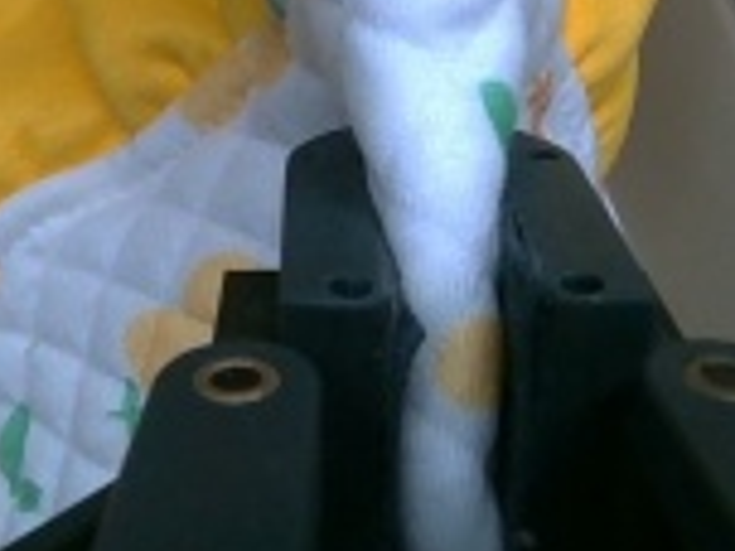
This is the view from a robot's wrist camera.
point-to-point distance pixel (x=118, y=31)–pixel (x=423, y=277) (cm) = 7.5
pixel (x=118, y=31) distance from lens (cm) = 13.9
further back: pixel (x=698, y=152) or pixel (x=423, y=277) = pixel (x=698, y=152)
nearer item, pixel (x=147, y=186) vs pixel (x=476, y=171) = pixel (x=476, y=171)
